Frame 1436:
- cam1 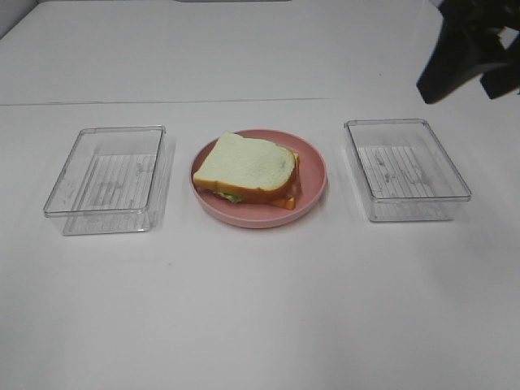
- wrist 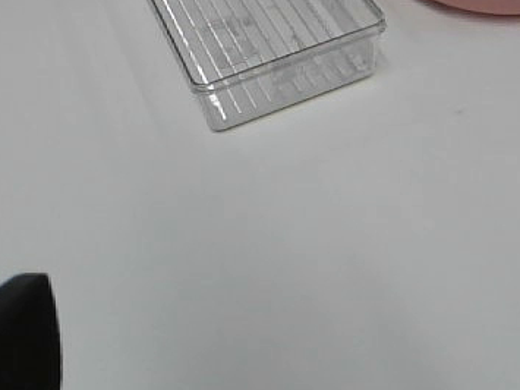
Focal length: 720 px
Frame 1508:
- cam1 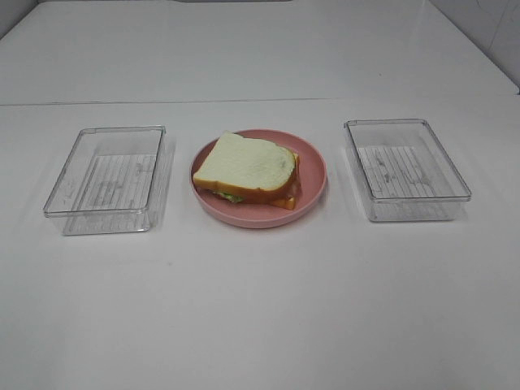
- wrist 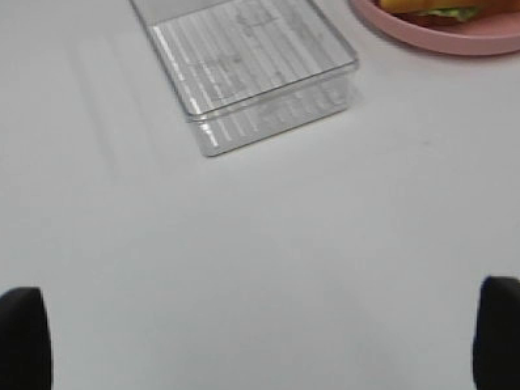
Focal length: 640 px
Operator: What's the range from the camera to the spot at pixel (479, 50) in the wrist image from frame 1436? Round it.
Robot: 20 in
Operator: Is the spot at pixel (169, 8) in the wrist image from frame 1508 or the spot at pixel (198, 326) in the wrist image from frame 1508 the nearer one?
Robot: the spot at pixel (198, 326) in the wrist image from frame 1508
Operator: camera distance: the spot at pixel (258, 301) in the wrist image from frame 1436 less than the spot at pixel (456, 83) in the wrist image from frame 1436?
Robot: yes
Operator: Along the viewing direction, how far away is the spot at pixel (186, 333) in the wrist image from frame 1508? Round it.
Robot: 16 in
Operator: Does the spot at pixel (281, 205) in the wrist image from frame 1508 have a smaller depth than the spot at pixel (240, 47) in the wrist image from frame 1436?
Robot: yes
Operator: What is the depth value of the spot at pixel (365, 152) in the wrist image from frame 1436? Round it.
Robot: 18 in
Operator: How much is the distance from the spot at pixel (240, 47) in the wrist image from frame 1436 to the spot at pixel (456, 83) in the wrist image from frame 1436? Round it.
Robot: 6 in
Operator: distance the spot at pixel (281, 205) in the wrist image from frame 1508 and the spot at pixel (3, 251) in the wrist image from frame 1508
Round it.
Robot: 7 in
